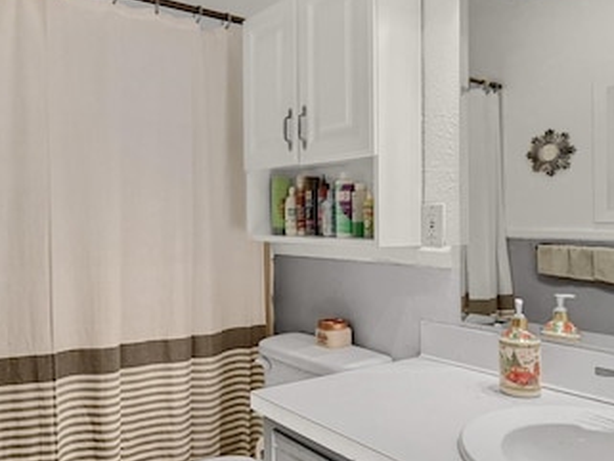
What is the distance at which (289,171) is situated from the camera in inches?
80.6

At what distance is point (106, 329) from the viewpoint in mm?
1808

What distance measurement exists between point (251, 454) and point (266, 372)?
0.49 m

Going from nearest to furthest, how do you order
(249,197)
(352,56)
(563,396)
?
(563,396) < (352,56) < (249,197)

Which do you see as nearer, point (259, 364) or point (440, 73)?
point (440, 73)

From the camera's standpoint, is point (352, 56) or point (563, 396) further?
point (352, 56)

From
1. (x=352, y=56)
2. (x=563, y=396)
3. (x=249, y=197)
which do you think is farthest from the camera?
(x=249, y=197)

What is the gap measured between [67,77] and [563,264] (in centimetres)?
157

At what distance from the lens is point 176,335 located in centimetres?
200

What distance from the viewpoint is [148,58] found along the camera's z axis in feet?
6.32

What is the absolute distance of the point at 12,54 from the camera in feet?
5.42

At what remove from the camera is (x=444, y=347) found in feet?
5.28

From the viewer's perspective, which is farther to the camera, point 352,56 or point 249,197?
point 249,197

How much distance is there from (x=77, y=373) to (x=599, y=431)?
1.49 metres

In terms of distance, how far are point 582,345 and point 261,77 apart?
49.3 inches

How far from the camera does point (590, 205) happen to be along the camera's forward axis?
4.34 ft

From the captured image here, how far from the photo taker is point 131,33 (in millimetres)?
1887

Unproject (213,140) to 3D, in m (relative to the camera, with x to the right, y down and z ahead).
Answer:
(-0.37, -0.35, 2.11)

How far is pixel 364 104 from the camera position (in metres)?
1.55

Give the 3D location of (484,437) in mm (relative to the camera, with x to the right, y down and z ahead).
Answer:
(313, 371, 1018)

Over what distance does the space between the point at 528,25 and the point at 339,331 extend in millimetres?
1058

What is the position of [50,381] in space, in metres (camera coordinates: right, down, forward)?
(-0.84, 0.49, 1.70)

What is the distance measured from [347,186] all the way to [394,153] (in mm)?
219
